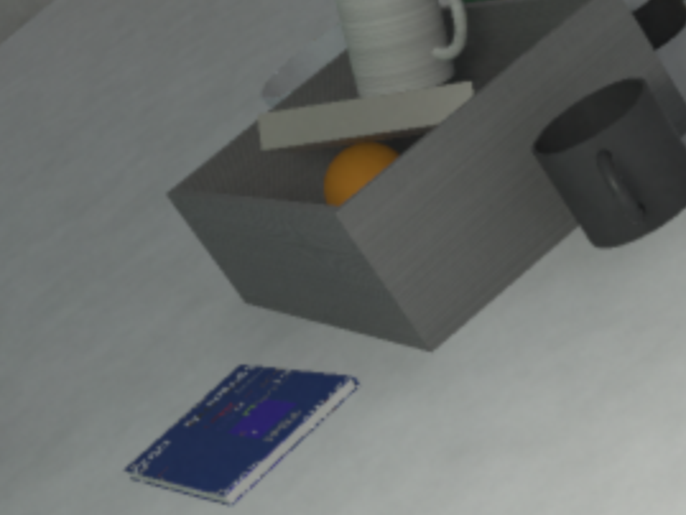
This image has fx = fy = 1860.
Out of the mug seen at (618, 164) and pixel (291, 294), the one further from the camera is pixel (291, 294).
In camera coordinates, pixel (506, 21) has a depth of 1.46 m.
Relative to pixel (256, 506), the box seen at (363, 118) is further back by 0.22 m.
The mug seen at (618, 164) and the box seen at (363, 118) are 0.29 m apart.
